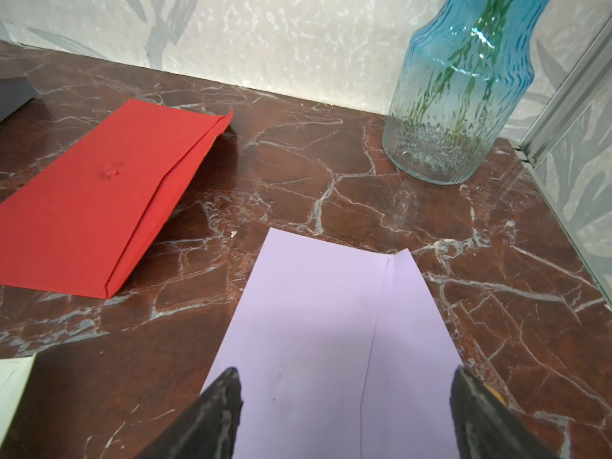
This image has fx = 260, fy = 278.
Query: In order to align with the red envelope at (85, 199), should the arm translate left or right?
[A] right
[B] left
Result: [B] left
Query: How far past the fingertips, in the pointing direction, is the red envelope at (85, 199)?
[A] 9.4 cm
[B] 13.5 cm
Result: [B] 13.5 cm
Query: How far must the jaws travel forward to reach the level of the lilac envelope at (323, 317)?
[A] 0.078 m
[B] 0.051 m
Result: [A] 0.078 m
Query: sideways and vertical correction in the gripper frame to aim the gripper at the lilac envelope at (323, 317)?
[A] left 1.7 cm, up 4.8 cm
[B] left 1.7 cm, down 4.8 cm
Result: [B] left 1.7 cm, down 4.8 cm
